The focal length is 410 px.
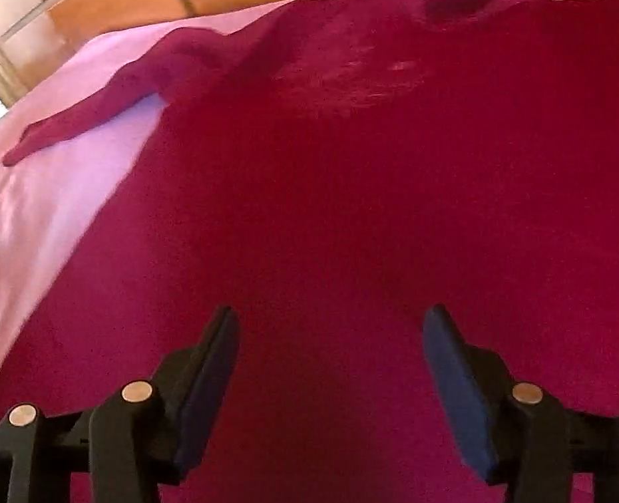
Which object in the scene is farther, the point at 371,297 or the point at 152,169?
the point at 152,169

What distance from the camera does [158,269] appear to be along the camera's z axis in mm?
207

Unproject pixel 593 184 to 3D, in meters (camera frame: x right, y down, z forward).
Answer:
(0.129, -0.028, 0.153)

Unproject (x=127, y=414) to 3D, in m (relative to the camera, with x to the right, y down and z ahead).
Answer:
(-0.035, 0.032, 0.069)

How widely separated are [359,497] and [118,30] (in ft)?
2.650

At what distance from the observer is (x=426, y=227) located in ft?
0.561

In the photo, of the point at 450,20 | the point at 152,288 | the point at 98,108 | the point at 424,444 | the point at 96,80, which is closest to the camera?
the point at 424,444

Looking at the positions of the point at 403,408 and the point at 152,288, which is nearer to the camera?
the point at 403,408

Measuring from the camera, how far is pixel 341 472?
0.411ft

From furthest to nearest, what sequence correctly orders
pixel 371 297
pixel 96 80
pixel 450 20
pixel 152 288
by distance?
1. pixel 96 80
2. pixel 450 20
3. pixel 152 288
4. pixel 371 297

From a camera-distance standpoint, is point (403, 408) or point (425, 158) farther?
point (425, 158)

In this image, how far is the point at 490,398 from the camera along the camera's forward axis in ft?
0.245

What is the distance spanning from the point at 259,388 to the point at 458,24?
0.858ft

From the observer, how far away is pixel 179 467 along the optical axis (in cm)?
6.5

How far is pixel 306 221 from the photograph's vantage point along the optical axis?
0.192 metres

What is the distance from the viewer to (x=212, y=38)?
1.075 ft

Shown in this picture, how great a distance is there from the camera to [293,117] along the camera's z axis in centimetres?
24.0

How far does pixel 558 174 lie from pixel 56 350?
10.91 inches

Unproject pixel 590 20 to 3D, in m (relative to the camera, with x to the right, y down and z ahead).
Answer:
(0.198, -0.159, 0.205)

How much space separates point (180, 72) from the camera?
320mm

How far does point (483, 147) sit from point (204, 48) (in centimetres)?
25.7

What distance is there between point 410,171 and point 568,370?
11.5 centimetres

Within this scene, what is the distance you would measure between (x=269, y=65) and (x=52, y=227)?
0.709 ft
